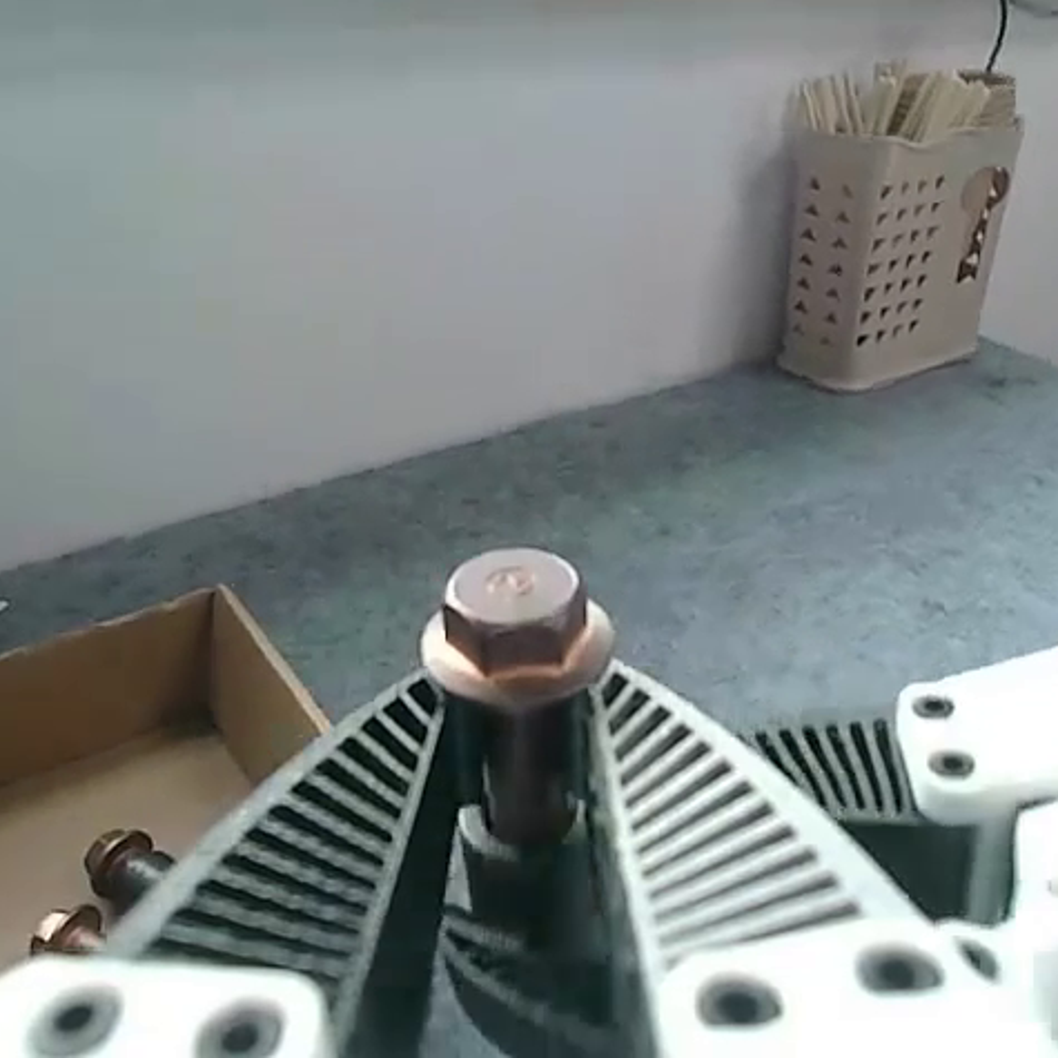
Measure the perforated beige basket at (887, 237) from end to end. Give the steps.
Physical span ≈ 15.4 cm
Endpoints: (889, 382), (909, 142)
Span in the image = √((909 − 889)² + (382 − 142)²) = 241 px
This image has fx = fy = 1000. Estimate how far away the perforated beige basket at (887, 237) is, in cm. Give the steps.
Distance from the camera = focal length × physical span ÷ span in the image = 1000 × 15.4 ÷ 241 = 63.9 cm
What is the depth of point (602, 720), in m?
0.113
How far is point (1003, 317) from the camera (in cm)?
80.8
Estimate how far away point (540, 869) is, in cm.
12.6
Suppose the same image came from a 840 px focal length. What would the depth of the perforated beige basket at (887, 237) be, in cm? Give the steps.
Distance from the camera = focal length × physical span ÷ span in the image = 840 × 15.4 ÷ 241 = 53.7 cm
